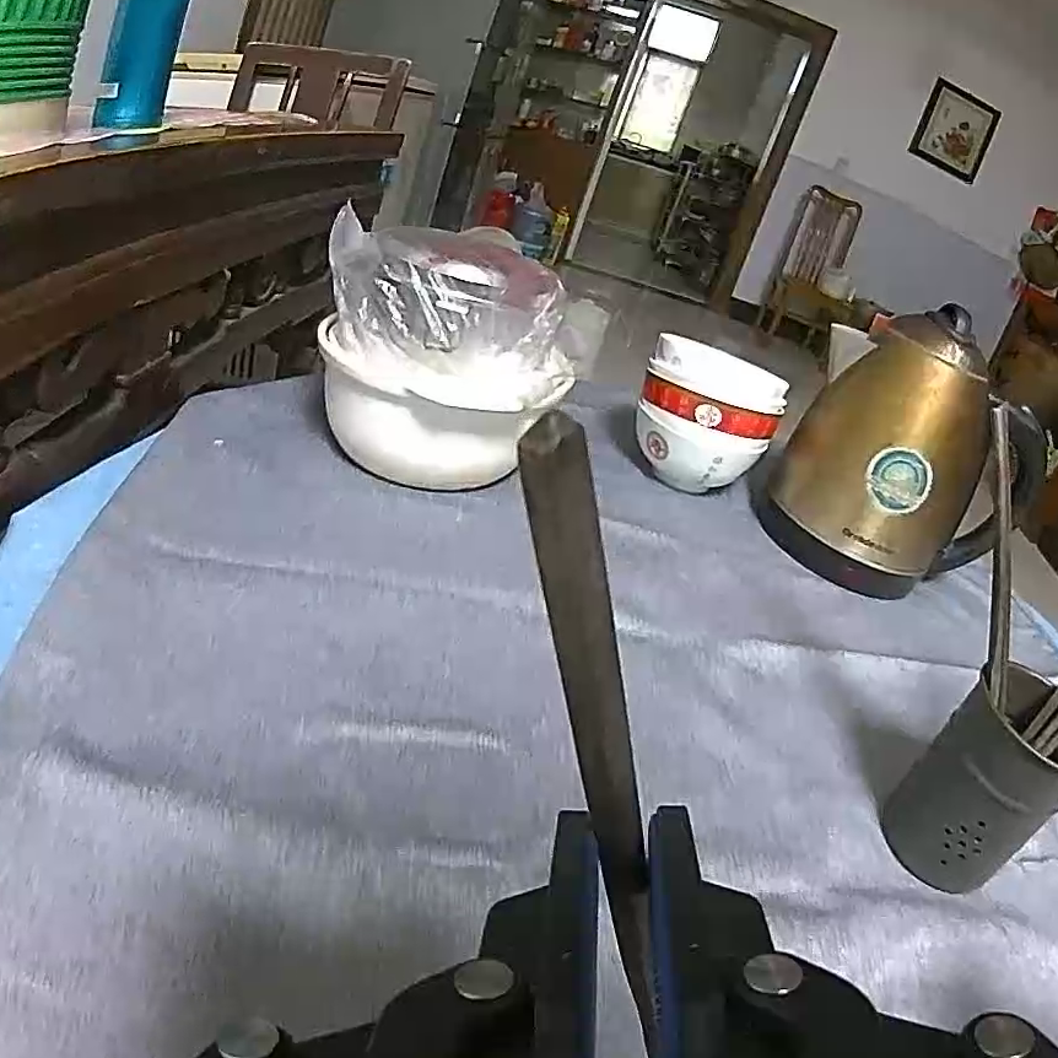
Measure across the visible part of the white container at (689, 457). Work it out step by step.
Actual size ≈ 9.1 cm
Opposite edges: (637, 438), (745, 471)
Size in the image = √((745 − 637)² + (471 − 438)²) = 113 px
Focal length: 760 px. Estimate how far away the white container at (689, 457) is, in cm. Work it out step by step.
Distance from the camera = focal length × actual size / size in the image = 760 × 9.1 / 113 = 61.2 cm
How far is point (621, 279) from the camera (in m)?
4.348
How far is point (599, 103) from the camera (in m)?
3.744
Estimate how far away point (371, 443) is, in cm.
46.6
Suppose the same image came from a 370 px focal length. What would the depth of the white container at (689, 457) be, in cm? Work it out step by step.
Distance from the camera = focal length × actual size / size in the image = 370 × 9.1 / 113 = 29.8 cm
